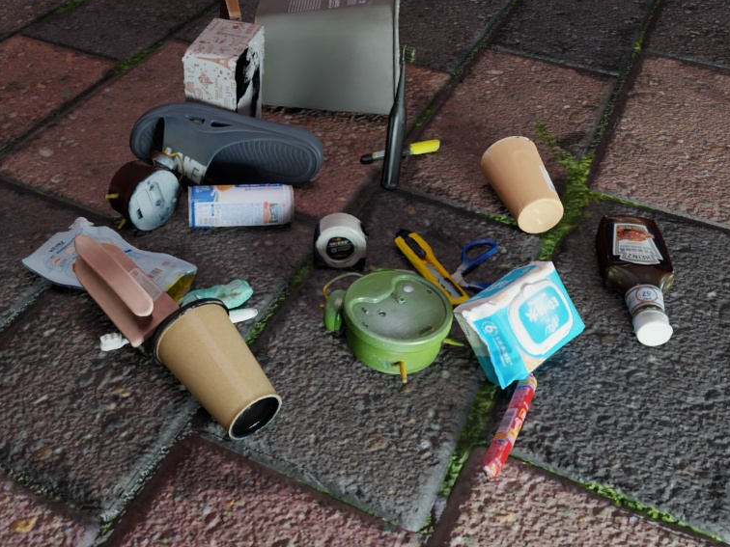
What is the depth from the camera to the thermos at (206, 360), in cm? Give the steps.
Edges: (171, 313), (271, 420)
Real size across the view ≈ 14.7 cm
Apparent size = √((271 − 171)² + (420 − 313)²) = 146 px
Focal length ≈ 890 px
Depth = focal length × real size ÷ apparent size = 890 × 14.7 ÷ 146 = 89.6 cm
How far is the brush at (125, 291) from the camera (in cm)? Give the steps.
Edges: (74, 240), (159, 325)
Real size across the view ≈ 13.0 cm
Apparent size = √((159 − 74)² + (325 − 240)²) = 120 px
Depth = focal length × real size ÷ apparent size = 890 × 13.0 ÷ 120 = 96.4 cm
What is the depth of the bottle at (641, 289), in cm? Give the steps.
Edges: (616, 215), (663, 344)
Real size across the view ≈ 16.1 cm
Apparent size = √((663 − 616)² + (344 − 215)²) = 137 px
Depth = focal length × real size ÷ apparent size = 890 × 16.1 ÷ 137 = 104.6 cm
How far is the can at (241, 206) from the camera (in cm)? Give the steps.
Edges: (189, 207), (294, 204)
Real size across the view ≈ 13.5 cm
Apparent size = √((294 − 189)² + (207 − 204)²) = 105 px
Depth = focal length × real size ÷ apparent size = 890 × 13.5 ÷ 105 = 114.4 cm
